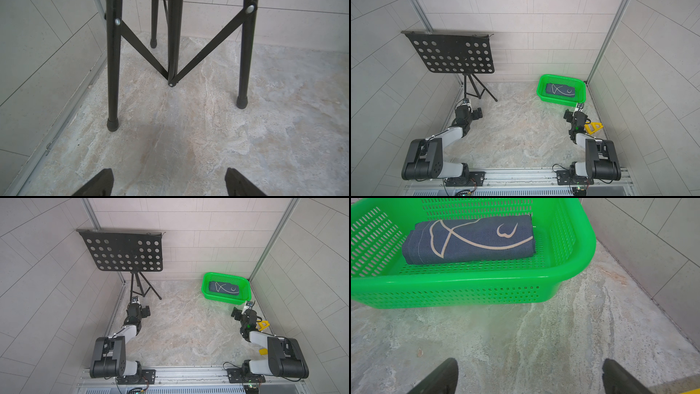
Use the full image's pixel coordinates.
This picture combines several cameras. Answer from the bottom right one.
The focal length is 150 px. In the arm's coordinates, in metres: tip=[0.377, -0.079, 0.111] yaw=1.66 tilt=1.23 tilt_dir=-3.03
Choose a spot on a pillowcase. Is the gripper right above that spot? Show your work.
Pillowcase: at (470, 241)
Where the gripper would land: (537, 392)
Offset right in the picture ≈ -0.116 m
Offset up in the picture ≈ 0.205 m
Picture right, in the arm's axes = (cos(yaw), sin(yaw)) = (cos(1.66), sin(1.66)) = (-0.089, 0.996)
Picture up, in the arm's axes = (-sin(yaw), cos(yaw)) = (-0.996, -0.089)
Move = offset right × picture right + offset up × picture up = -0.116 × (-0.089, 0.996) + 0.205 × (-0.996, -0.089) = (-0.194, -0.134) m
Target = tip + move = (0.377, -0.079) + (-0.194, -0.134) = (0.183, -0.213) m
Distance to move = √((-0.194)² + (-0.134)²) = 0.236 m
Lined up (within 0.02 m)? 0.236 ≥ 0.02, so no
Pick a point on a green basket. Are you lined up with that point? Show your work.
Green basket: at (451, 279)
Where the gripper would land: (537, 392)
Offset right in the picture ≈ -0.084 m
Offset up in the picture ≈ 0.078 m
Picture right, in the arm's axes = (cos(yaw), sin(yaw)) = (cos(1.66), sin(1.66)) = (-0.089, 0.996)
Picture up, in the arm's axes = (-sin(yaw), cos(yaw)) = (-0.996, -0.089)
Move = offset right × picture right + offset up × picture up = -0.084 × (-0.089, 0.996) + 0.078 × (-0.996, -0.089) = (-0.070, -0.091) m
Target = tip + move = (0.377, -0.079) + (-0.070, -0.091) = (0.307, -0.170) m
Distance to move = √((-0.070)² + (-0.091)²) = 0.115 m
Lined up (within 0.02 m)? 0.115 ≥ 0.02, so no
